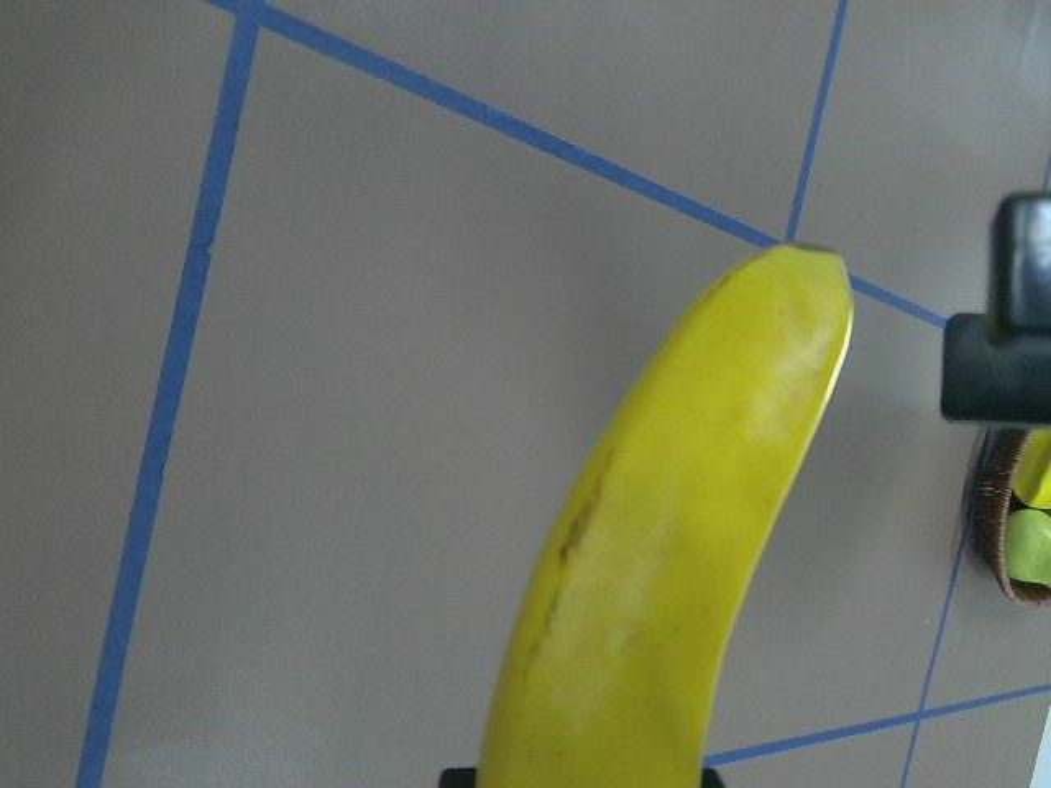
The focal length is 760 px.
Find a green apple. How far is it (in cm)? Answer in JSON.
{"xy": [1027, 542], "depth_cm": 80.4}
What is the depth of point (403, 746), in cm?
43.0
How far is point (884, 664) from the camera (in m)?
0.748
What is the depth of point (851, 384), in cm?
63.7
